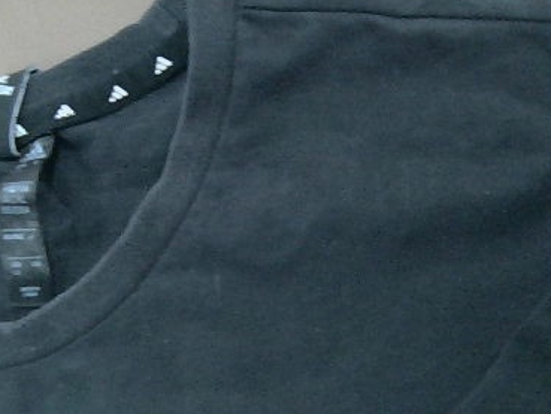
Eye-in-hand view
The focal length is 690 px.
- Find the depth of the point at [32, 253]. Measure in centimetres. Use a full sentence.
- The camera is separated from the point at [32, 253] by 23.1 centimeters.
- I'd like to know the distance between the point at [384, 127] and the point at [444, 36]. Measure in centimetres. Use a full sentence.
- The distance from the point at [384, 127] to the point at [444, 36] is 3.3 centimeters.
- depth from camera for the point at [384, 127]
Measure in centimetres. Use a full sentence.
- From the look of it, the point at [384, 127] is 21.7 centimeters from the camera.
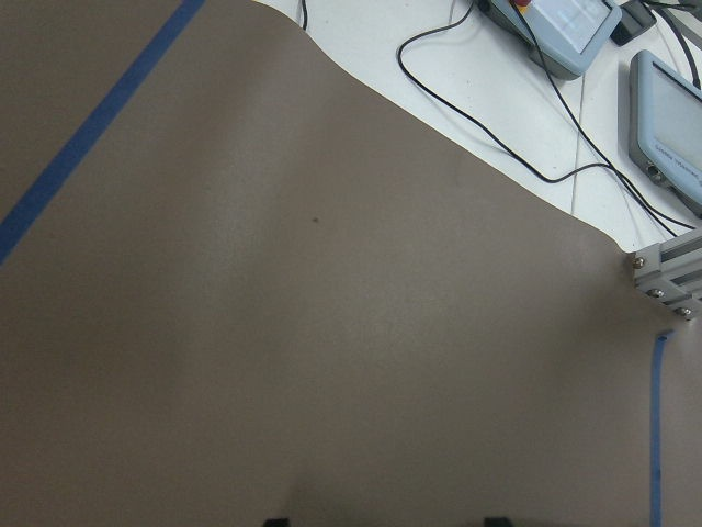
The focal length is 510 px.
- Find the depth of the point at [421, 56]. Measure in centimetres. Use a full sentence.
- The camera is separated from the point at [421, 56] by 55.8 centimeters.
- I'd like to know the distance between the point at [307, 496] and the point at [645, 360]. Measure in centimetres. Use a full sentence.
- The distance from the point at [307, 496] to the point at [645, 360] is 27.7 centimeters.
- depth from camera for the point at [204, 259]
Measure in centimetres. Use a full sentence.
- From the look of it, the point at [204, 259] is 25.2 centimeters from the camera.
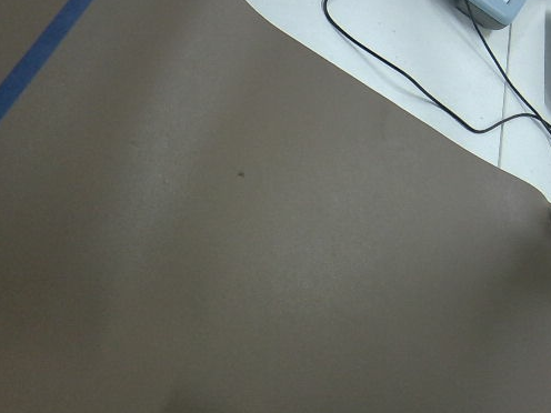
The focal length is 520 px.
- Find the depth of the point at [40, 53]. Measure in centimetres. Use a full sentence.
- The camera is separated from the point at [40, 53] by 26.5 centimeters.
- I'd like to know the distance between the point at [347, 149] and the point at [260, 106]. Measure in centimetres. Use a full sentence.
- The distance from the point at [347, 149] to the point at [260, 106] is 6.4 centimeters.
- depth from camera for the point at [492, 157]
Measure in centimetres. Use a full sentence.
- From the look of it, the point at [492, 157] is 57.6 centimeters from the camera.
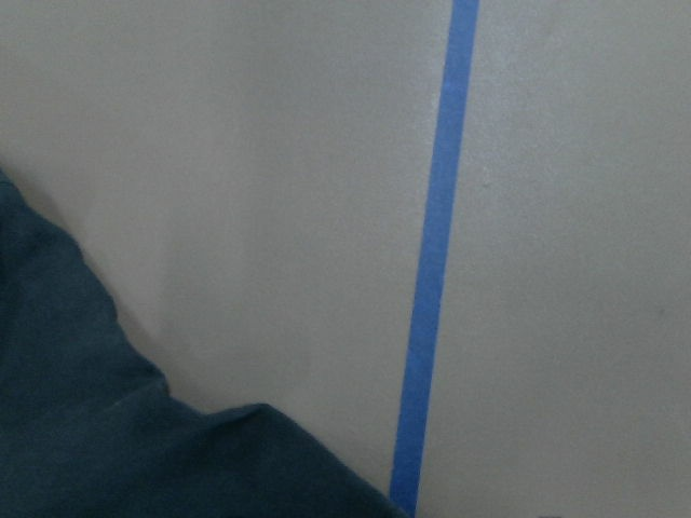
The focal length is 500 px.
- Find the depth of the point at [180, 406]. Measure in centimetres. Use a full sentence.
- The camera is separated from the point at [180, 406] by 18.5 centimeters.
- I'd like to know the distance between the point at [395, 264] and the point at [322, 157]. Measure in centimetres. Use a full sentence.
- The distance from the point at [395, 264] to the point at [322, 157] is 5.1 centimeters.
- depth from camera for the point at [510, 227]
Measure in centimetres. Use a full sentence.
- From the look of it, the point at [510, 227] is 18.9 centimeters from the camera.
